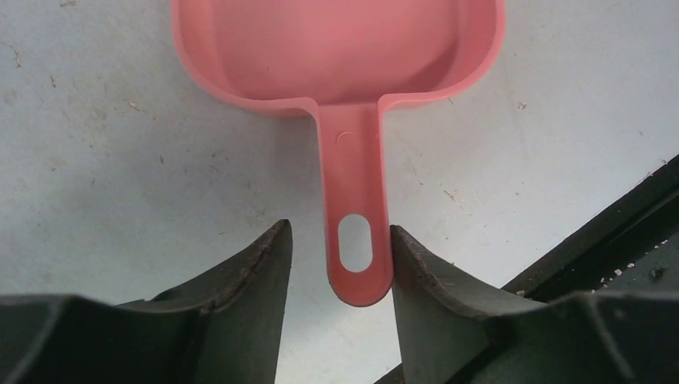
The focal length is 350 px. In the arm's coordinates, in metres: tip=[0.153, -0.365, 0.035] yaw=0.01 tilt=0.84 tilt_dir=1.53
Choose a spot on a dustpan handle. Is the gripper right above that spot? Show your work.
Dustpan handle: pixel (356, 200)
Where the gripper would land: (337, 234)
Gap right in the image ~ 0.006 m
Gap up in the image ~ 0.016 m
Image right, in the arm's axes = (cos(yaw), sin(yaw)) = (cos(0.01), sin(0.01)) = (1.000, 0.010)
Image up, in the arm's axes = (-sin(yaw), cos(yaw)) = (-0.010, 1.000)
Move = gap right * image right + gap up * image up = 0.006 * (1.000, 0.010) + 0.016 * (-0.010, 1.000) = (0.006, 0.016) m
Target = tip + move = (0.153, -0.365) + (0.006, 0.016) = (0.159, -0.349) m
Length of the move = sqrt(0.006**2 + 0.016**2) = 0.017 m
Lined up (within 0.02 m)? 0.017 < 0.02, so yes
